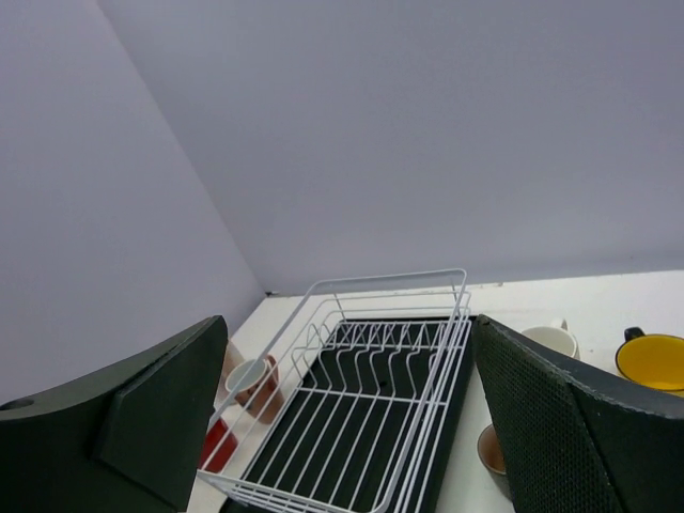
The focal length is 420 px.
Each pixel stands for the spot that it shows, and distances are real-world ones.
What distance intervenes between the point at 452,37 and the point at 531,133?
200 millimetres

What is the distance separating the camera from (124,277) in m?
0.903

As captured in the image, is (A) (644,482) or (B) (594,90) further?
(B) (594,90)

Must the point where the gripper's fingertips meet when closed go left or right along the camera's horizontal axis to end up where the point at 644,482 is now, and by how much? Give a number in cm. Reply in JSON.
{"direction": "right", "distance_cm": 4.6}

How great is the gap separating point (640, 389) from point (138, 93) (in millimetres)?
1112

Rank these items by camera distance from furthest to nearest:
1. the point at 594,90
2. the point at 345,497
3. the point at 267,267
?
the point at 267,267
the point at 594,90
the point at 345,497

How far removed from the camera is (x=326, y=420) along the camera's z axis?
2.091 ft

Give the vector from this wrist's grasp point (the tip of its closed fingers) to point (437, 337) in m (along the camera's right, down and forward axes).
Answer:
(0.147, 0.106, 0.555)

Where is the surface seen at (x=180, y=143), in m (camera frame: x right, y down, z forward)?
(-0.421, -0.295, 1.033)

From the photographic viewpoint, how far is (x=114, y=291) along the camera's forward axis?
88.4 centimetres

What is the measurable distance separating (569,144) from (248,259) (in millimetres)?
835

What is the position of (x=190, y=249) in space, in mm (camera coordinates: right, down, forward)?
(-399, -34, 1048)

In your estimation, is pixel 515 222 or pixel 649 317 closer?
pixel 649 317

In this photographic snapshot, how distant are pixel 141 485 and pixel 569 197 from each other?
788mm

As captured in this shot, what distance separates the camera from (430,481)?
0.500 metres

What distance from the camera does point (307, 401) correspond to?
0.684m

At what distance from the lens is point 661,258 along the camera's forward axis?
72.5 centimetres

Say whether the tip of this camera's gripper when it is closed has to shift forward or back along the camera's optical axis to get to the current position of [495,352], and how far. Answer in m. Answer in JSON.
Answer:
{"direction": "back", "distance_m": 0.023}

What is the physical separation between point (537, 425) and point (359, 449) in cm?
52.5

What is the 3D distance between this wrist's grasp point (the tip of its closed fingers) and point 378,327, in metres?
0.641

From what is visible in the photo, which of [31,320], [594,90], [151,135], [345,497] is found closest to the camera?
[345,497]

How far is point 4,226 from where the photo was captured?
73.2cm

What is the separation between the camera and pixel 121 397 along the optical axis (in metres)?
0.080

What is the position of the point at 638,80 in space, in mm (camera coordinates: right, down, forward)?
(413, -262, 595)

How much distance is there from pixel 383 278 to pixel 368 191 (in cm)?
19.4

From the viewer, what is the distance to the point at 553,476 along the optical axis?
91mm

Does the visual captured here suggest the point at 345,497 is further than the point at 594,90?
No
